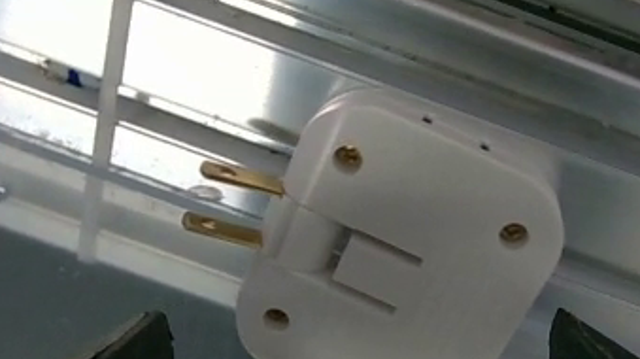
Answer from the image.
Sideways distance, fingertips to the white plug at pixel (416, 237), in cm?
1.2 right
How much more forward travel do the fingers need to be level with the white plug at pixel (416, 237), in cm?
1.5
